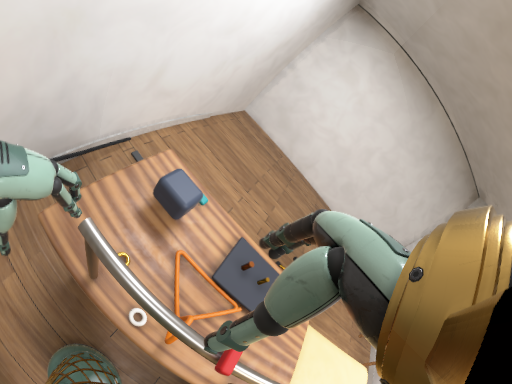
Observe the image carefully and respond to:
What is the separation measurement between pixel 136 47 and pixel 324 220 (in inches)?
52.90

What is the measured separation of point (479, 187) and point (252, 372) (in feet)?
15.471

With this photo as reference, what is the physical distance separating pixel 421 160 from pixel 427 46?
199.6 centimetres

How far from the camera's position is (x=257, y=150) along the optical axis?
3.071 meters

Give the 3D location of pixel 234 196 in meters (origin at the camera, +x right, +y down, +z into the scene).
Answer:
(-0.225, 0.047, 2.124)

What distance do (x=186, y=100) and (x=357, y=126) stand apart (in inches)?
106.73

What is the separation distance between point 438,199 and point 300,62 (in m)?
3.656

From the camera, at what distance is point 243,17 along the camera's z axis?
4.015ft

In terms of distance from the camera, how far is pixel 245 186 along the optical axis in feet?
7.720

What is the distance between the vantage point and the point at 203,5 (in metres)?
0.871

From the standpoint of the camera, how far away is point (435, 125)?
2.417 m

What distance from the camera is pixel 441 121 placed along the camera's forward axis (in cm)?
233.3

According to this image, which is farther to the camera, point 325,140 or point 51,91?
point 325,140

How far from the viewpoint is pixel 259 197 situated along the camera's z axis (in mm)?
2422

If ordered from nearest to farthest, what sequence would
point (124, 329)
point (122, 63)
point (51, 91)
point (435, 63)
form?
point (124, 329) → point (51, 91) → point (122, 63) → point (435, 63)

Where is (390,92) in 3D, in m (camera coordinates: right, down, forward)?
(2.212, -1.636, 2.565)

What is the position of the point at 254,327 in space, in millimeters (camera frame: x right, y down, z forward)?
(-1, 62, 79)

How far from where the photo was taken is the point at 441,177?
268.7cm

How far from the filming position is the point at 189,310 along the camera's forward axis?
1.574 feet

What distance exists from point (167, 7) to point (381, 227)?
452.9cm

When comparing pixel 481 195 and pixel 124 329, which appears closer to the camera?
pixel 124 329

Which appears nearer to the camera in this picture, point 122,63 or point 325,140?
point 122,63

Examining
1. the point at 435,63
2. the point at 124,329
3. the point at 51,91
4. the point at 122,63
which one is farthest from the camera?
the point at 435,63
